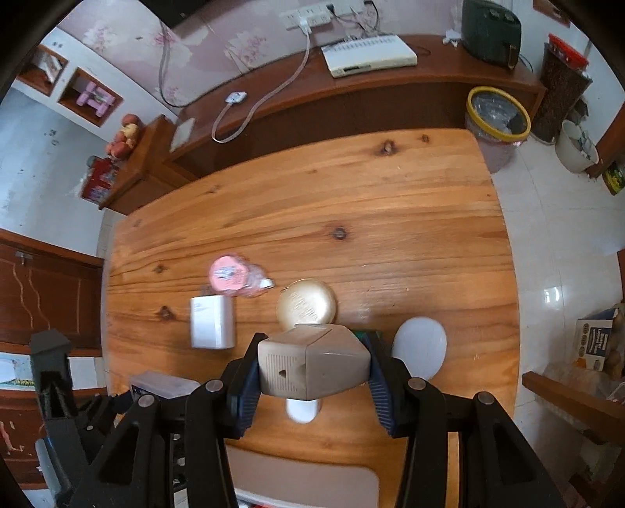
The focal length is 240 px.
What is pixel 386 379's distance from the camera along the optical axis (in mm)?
77

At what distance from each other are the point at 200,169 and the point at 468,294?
1205 mm

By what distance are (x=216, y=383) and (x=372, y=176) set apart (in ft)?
0.76

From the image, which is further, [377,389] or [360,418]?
[360,418]

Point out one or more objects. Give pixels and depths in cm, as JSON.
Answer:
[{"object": "beige block", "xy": [312, 363], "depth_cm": 8.7}]

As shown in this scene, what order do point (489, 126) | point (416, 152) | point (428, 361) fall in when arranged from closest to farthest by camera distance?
point (428, 361) < point (416, 152) < point (489, 126)

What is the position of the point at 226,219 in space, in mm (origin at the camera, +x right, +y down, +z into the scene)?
(-111, -69, 278)

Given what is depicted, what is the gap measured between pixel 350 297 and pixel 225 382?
15.6 cm

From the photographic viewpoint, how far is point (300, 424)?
0.21 metres

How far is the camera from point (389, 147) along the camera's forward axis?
0.753 feet

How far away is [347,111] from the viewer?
74.4 cm

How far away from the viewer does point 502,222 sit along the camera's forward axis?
18.2cm

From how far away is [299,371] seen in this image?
8.7cm

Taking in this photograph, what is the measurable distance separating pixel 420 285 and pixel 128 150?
132.5cm

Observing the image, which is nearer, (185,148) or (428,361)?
(428,361)

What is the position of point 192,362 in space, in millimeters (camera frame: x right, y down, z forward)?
(-155, 108, 260)

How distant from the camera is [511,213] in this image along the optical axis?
706mm

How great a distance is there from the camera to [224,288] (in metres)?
0.24
